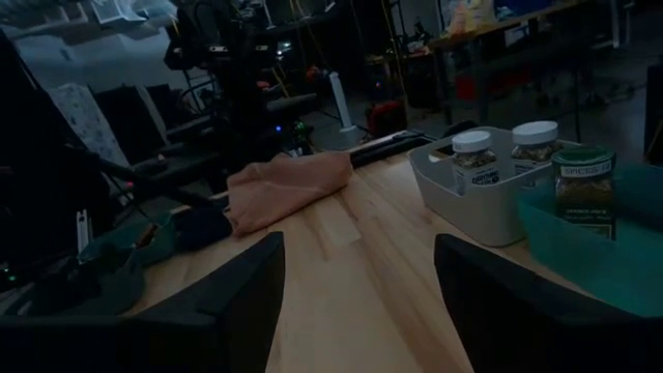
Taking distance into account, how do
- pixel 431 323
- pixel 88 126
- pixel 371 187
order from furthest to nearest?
pixel 88 126 > pixel 371 187 > pixel 431 323

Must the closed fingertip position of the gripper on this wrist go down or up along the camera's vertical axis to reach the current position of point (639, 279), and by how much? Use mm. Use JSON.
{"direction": "down", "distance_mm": 45}

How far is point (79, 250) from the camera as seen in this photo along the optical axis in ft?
1.994

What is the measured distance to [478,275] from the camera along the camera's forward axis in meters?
0.081

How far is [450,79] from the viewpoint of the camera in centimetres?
294.7

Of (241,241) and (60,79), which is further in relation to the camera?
(60,79)

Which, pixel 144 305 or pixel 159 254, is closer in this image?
pixel 144 305

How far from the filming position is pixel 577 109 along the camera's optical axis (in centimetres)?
301.6

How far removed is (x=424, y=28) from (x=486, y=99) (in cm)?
131.9

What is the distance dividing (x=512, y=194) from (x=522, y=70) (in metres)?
2.888

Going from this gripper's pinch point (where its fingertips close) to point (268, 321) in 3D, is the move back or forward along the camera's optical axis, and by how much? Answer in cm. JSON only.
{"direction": "back", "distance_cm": 2.3}

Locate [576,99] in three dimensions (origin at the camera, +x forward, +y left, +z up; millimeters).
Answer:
(2958, -2149, 784)

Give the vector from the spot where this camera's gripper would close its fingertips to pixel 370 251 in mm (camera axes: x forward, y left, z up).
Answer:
(329, -36, -63)

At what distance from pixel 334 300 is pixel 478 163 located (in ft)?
0.765

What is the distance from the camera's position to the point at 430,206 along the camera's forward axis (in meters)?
0.494

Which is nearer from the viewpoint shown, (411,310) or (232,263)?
(232,263)

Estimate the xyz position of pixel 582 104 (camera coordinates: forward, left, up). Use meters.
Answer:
(3.153, -2.349, 0.796)

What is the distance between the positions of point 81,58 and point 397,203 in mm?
4484

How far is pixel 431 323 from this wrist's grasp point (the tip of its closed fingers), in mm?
234

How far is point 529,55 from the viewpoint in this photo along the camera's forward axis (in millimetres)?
2634

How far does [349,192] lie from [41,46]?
4.538 m

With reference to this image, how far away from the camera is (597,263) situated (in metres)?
0.263

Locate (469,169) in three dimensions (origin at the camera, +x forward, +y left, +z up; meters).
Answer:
(0.408, -0.164, 0.023)

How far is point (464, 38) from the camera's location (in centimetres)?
247.1

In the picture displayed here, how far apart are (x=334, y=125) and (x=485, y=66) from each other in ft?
5.075

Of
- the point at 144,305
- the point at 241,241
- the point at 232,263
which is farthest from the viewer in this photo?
the point at 241,241

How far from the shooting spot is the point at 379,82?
12.176 ft
